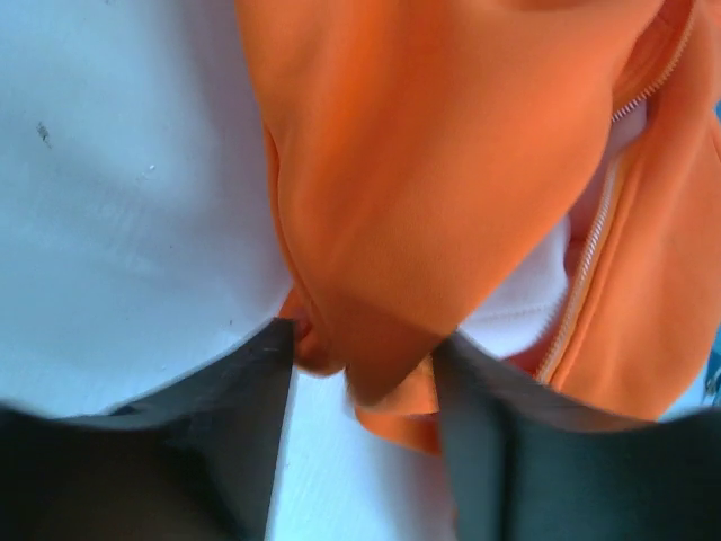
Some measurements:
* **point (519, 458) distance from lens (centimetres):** 7
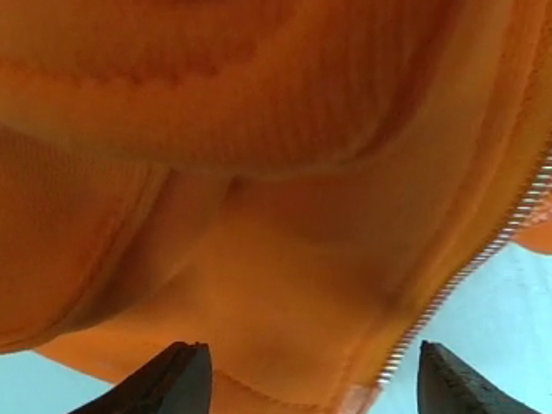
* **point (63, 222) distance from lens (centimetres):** 12
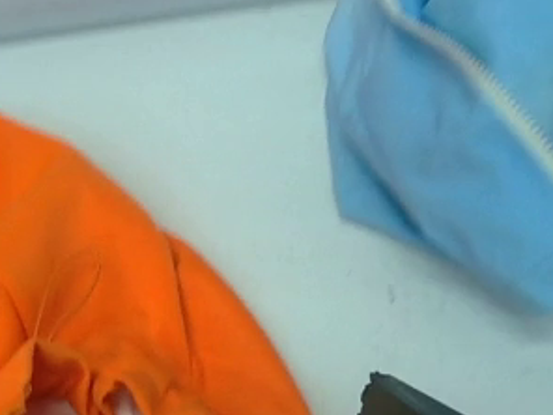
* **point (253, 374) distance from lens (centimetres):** 41
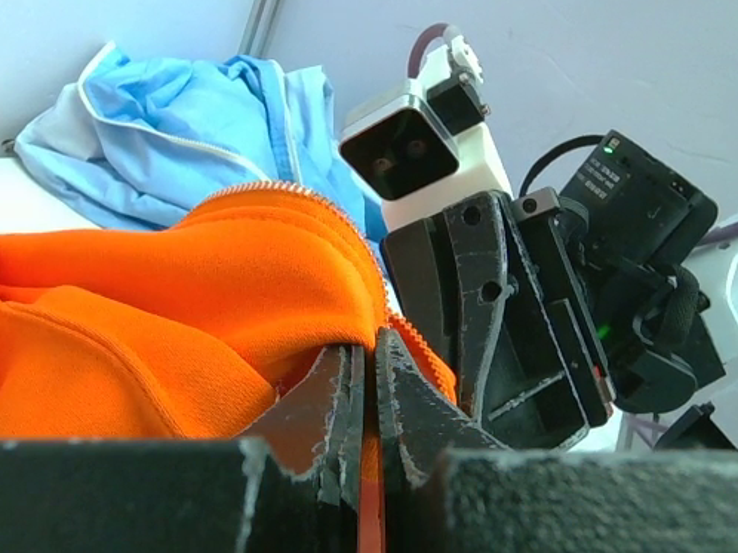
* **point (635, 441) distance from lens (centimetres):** 62
